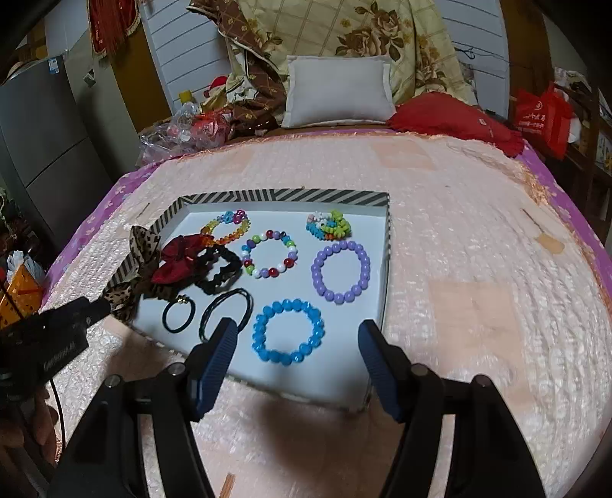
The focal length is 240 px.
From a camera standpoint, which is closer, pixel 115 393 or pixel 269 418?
pixel 115 393

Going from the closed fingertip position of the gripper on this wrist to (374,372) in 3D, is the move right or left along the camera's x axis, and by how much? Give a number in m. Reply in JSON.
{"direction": "right", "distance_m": 0.032}

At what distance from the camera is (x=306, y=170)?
15.76 inches

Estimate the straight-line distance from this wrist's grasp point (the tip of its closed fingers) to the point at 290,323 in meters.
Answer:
0.074

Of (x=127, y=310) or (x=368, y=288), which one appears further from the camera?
(x=127, y=310)

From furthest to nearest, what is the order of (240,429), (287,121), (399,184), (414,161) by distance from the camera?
(287,121), (414,161), (399,184), (240,429)

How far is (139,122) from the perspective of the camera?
1012 mm

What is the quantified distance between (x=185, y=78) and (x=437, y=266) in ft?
4.382

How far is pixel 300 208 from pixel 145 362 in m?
0.265

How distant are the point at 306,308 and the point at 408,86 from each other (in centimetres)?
94.2

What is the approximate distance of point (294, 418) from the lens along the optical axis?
0.147 m

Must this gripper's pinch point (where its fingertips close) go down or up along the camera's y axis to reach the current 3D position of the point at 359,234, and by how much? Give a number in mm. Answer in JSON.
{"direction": "up", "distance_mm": 68}

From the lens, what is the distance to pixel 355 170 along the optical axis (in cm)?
36.9

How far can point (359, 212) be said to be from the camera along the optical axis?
27.5 cm

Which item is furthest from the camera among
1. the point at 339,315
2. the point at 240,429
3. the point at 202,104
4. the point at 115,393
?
the point at 202,104

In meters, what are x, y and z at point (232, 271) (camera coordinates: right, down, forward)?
(-0.066, 0.010, 0.240)

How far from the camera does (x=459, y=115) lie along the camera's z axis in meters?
0.398

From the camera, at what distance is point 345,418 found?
0.457 feet

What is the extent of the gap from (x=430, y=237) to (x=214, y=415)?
0.928ft

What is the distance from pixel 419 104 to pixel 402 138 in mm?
241

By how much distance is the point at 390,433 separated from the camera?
12.3 centimetres

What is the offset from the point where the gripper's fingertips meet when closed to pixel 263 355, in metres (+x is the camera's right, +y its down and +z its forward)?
(-0.028, 0.040, 0.050)

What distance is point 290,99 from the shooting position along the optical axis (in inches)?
28.78

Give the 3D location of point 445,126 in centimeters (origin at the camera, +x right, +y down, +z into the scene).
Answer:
(36.7, -33.3, 41.8)

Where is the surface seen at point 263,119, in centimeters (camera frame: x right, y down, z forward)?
(-11.9, -52.3, 74.2)

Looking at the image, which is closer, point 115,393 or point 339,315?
point 115,393

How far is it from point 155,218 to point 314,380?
0.424 meters
